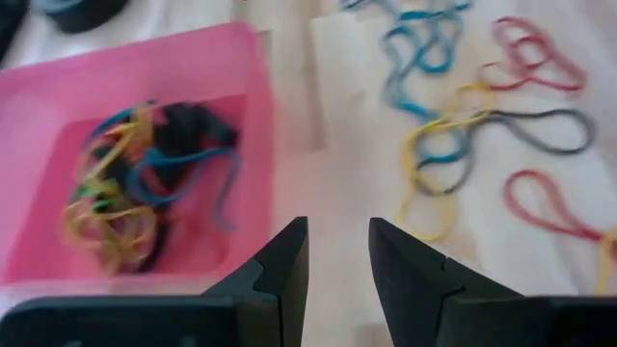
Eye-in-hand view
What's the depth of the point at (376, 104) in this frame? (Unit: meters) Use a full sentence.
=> The point at (376, 104) is at a depth of 0.26 meters.
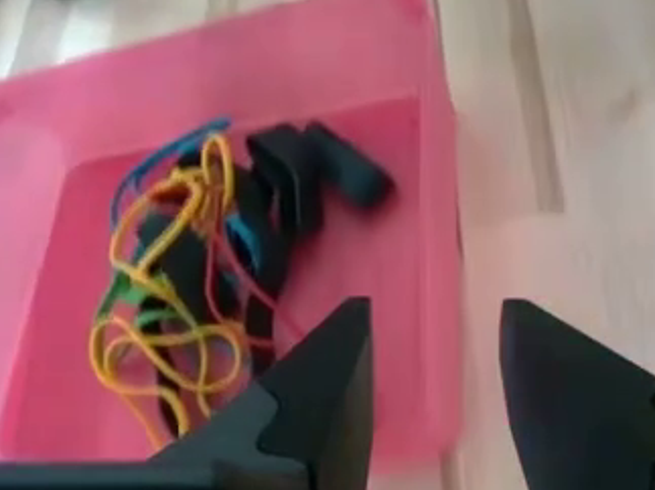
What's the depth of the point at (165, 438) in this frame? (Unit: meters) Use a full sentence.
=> The point at (165, 438) is at a depth of 0.29 meters.
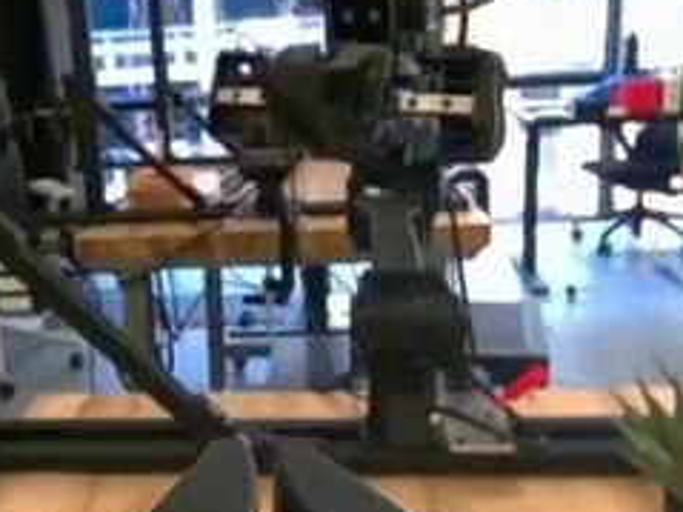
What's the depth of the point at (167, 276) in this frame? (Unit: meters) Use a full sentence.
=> The point at (167, 276) is at a depth of 1.93 meters.
